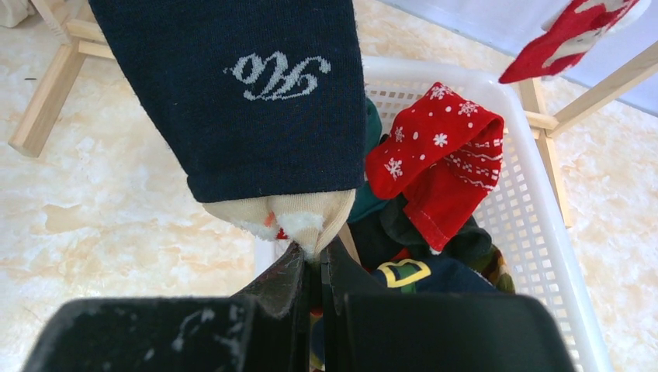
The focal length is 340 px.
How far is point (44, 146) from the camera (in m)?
0.333
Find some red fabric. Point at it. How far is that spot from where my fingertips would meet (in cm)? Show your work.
Where the fingertips would meet: at (320, 234), depth ~ 14.9 cm
Red fabric: at (446, 180), depth ~ 30.5 cm
Forward = object depth - fingertip depth = 30.5 - 14.9 = 15.6 cm
Right of the fingertips ~ 11.1 cm
Down from the fingertips ~ -2.8 cm
Distance = sqrt(forward**2 + right**2 + down**2) = sqrt(15.6**2 + 11.1**2 + (-2.8)**2) = 19.3 cm
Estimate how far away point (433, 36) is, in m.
0.516
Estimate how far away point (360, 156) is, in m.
0.116
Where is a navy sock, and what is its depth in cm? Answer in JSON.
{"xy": [243, 70], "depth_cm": 10.7}
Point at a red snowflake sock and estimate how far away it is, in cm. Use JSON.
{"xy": [441, 122], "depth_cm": 27.2}
